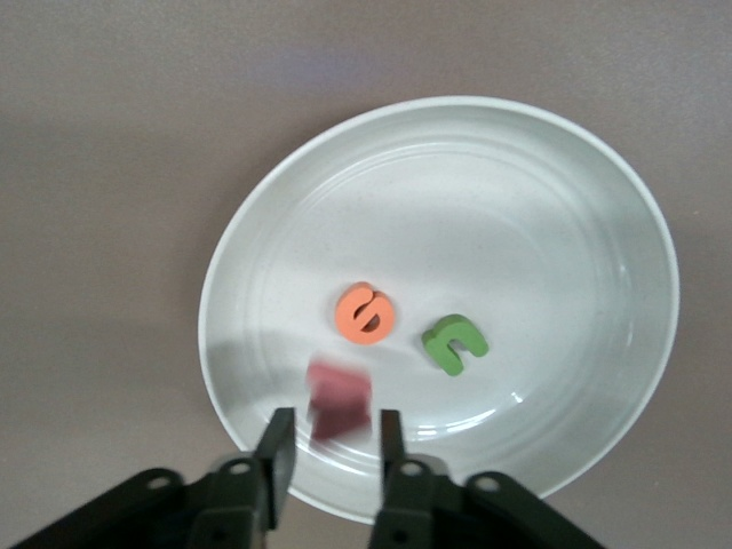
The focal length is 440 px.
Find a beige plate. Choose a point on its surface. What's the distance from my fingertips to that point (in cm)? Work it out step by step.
Where the fingertips would meet: pixel (339, 437), depth: about 16.4 cm
Beige plate: pixel (595, 195), depth: about 17.4 cm
Ahead = object depth - fingertip depth = 17.4 - 16.4 = 1.0 cm
Right of the fingertips: about 10.0 cm
Down from the fingertips: about -9.2 cm
Straight-line distance = sqrt(ahead^2 + right^2 + down^2) = sqrt(1.0^2 + 10.0^2 + (-9.2)^2) = 13.6 cm
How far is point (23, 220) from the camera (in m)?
0.181
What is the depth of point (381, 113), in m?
0.150
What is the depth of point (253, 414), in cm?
20.0
